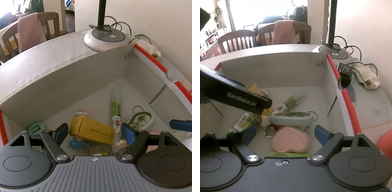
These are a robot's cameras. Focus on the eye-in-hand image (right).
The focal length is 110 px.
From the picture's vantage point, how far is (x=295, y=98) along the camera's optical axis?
257 mm

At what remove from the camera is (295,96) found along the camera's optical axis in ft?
0.869

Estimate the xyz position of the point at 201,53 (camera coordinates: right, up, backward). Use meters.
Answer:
(-2.506, 1.193, -1.980)

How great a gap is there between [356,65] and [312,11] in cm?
164.2

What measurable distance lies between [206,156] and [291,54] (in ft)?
0.776

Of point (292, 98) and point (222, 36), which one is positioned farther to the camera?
point (222, 36)

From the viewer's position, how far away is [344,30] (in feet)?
1.917

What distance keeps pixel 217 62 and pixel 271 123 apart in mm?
474

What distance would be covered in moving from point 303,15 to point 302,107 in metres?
1.813

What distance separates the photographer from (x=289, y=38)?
0.840 metres

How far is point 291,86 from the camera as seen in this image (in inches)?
11.92

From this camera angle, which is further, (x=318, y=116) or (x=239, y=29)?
(x=239, y=29)

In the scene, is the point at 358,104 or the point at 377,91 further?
the point at 377,91

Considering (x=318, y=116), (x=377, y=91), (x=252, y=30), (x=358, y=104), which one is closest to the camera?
(x=318, y=116)

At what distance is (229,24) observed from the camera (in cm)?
311.5

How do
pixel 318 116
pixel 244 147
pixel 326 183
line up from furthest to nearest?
pixel 318 116 > pixel 244 147 > pixel 326 183

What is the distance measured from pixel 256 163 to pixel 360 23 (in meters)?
0.664

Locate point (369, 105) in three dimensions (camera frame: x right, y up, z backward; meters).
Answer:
(0.213, -0.026, -0.268)

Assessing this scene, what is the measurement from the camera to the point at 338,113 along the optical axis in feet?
0.587

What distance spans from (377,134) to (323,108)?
16.3cm

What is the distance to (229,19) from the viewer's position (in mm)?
2990

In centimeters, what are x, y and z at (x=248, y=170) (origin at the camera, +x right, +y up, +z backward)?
(-2.3, -3.7, -4.2)

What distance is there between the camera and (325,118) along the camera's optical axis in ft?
0.787
